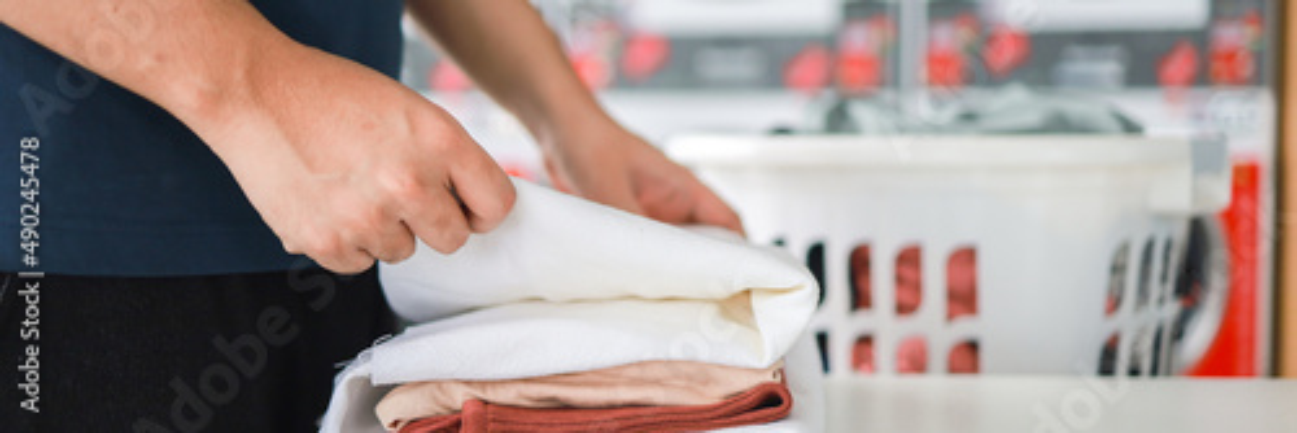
Relative to the spot at (x=258, y=128), the spot at (x=1137, y=338) is further back by 70.7 cm.
From the viewpoint of this photo, the white plastic laundry basket is 166.7 cm away.
Straight-line distance, the spot at (x=105, y=346) to the white plastic laundry basket seen at (x=994, y=208): 87.3 cm.
The camera is separated from the spot at (x=105, y=346) by 109.6 cm.
